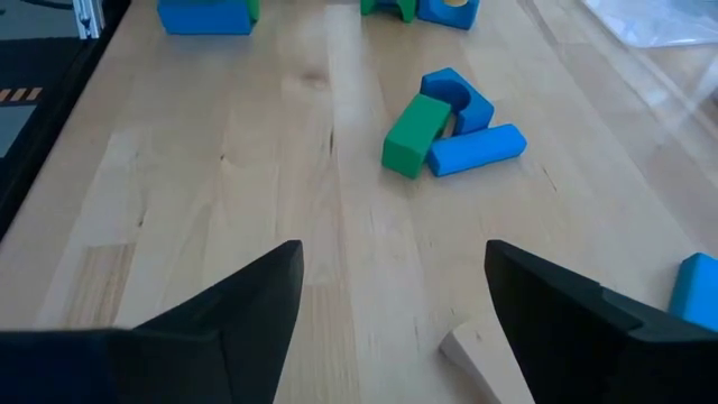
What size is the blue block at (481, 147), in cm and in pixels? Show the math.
Real span ≈ 7.9 cm
Opposite edges: (427, 161), (523, 137)
Apparent span = √((523 - 427)² + (161 - 137)²) = 99 px
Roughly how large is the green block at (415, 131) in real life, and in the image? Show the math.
Real span ≈ 6.7 cm
Opposite edges: (394, 170), (434, 98)
Apparent span = √((434 - 394)² + (170 - 98)²) = 82 px
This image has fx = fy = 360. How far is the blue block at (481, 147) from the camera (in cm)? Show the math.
Depth = focal length · real span / apparent span = 360 · 7.9 / 99 = 28.7 cm
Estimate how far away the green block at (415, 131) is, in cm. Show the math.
Depth = focal length · real span / apparent span = 360 · 6.7 / 82 = 29.4 cm
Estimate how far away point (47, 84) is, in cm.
34.1
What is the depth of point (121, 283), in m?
0.227
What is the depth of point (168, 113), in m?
0.320
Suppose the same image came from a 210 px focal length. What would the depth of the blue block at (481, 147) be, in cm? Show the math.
Depth = focal length · real span / apparent span = 210 · 7.9 / 99 = 16.8 cm
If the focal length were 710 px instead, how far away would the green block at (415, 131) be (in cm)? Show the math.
Depth = focal length · real span / apparent span = 710 · 6.7 / 82 = 58.0 cm
